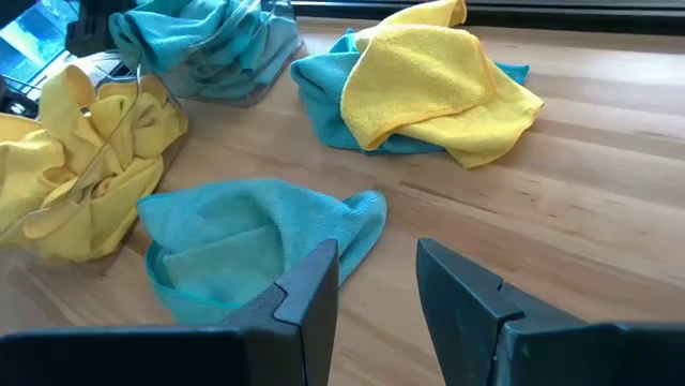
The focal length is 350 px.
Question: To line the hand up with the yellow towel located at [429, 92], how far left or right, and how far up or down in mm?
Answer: Right by 62 millimetres, then up by 30 millimetres.

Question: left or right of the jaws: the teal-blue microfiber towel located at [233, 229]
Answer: Left.

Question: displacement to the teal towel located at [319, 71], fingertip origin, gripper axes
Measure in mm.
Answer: Left by 42 millimetres, then up by 48 millimetres, then forward by 282 millimetres.

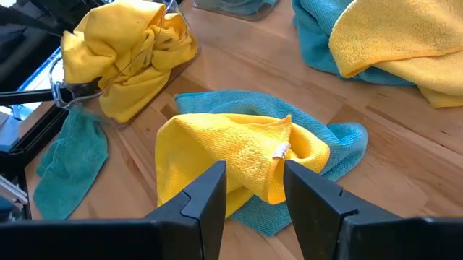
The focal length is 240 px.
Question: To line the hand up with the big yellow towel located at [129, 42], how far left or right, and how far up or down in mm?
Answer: Left by 181 millimetres, then up by 55 millimetres.

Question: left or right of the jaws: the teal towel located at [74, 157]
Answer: Left.

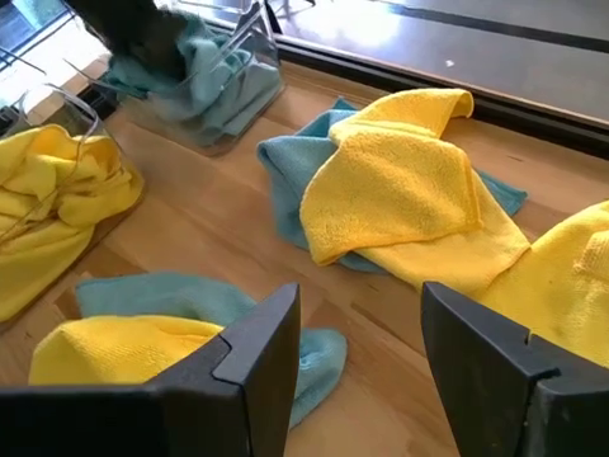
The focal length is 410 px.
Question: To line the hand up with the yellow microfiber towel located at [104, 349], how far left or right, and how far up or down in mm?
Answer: Left by 174 millimetres, then down by 131 millimetres.

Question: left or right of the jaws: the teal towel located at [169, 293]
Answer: Left.

